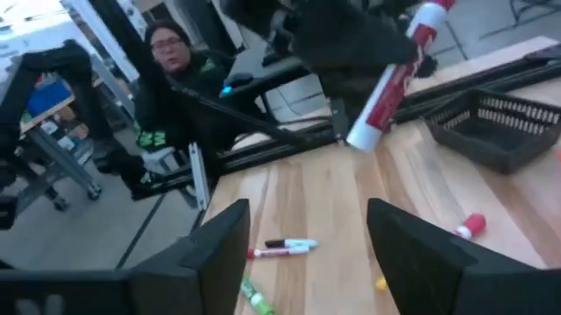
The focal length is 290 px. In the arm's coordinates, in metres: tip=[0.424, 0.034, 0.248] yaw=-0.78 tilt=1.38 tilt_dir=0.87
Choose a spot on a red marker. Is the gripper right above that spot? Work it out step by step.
Red marker: at (472, 227)
Spot straight below the gripper: below the picture
Offset right in the picture: about 0.141 m
Offset up in the picture: about 0.158 m
Picture right, in the arm's axes = (cos(yaw), sin(yaw)) = (cos(-0.78), sin(-0.78)) = (0.711, -0.703)
Picture up, in the arm's axes = (-sin(yaw), cos(yaw)) = (0.703, 0.711)
Move = offset right * picture right + offset up * picture up = 0.141 * (0.711, -0.703) + 0.158 * (0.703, 0.711) = (0.211, 0.013) m
Goal = tip + move = (0.424, 0.034) + (0.211, 0.013) = (0.635, 0.047) m
Length of the move = sqrt(0.211^2 + 0.013^2) = 0.211 m
Lined up (within 0.02 m)? 0.211 >= 0.02, so no
